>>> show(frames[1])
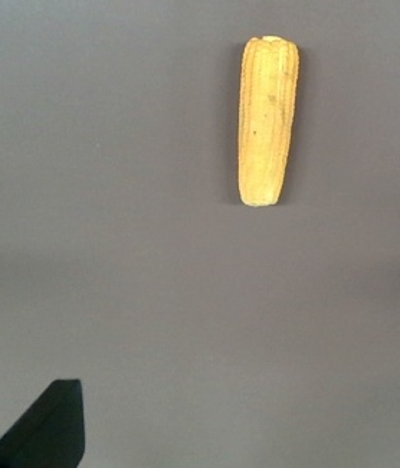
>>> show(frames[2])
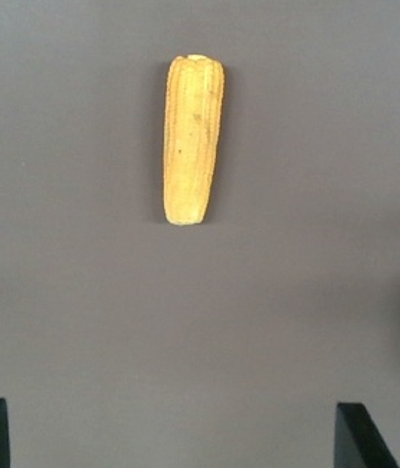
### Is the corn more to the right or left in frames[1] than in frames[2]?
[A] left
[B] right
B

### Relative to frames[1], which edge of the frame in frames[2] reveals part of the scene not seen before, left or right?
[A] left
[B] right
B

